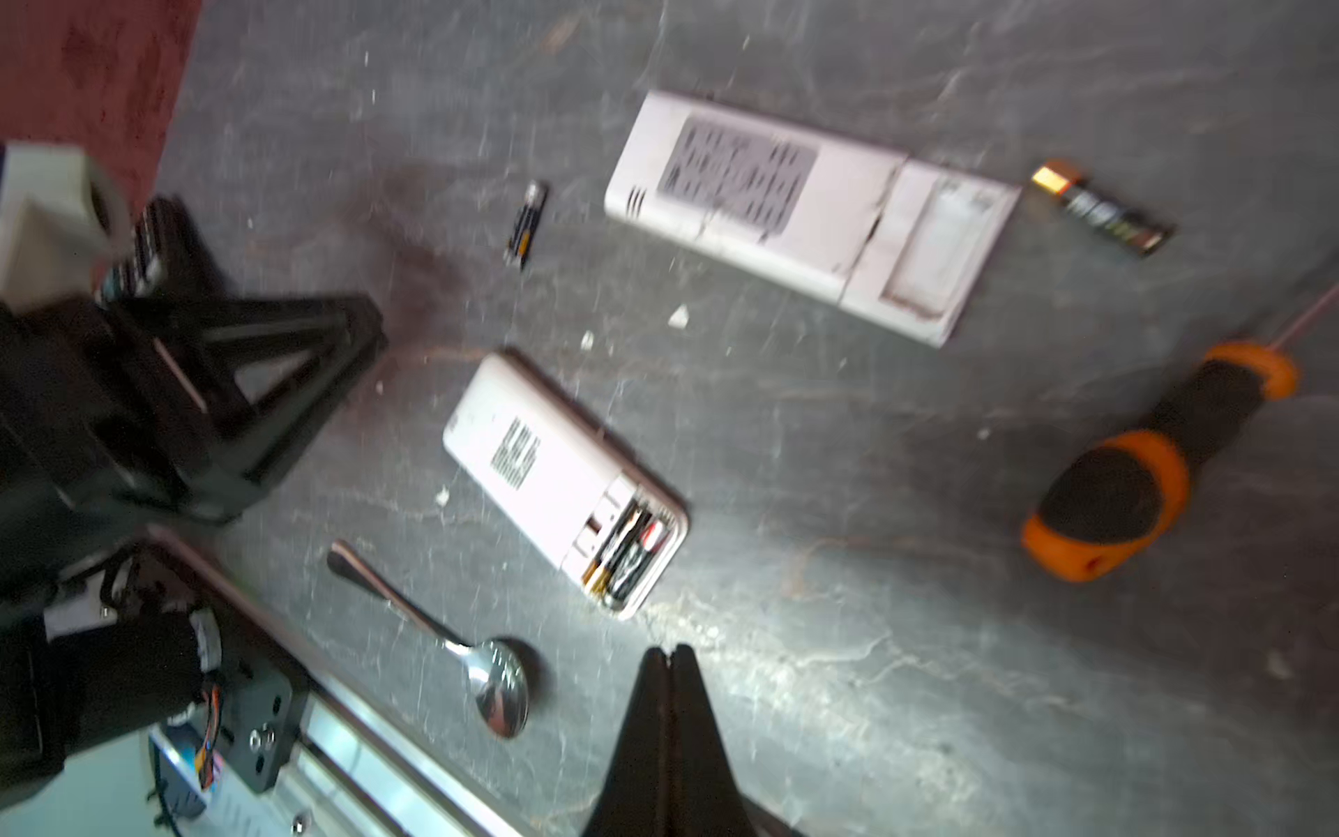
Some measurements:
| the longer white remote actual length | 151 mm |
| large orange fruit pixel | Not visible |
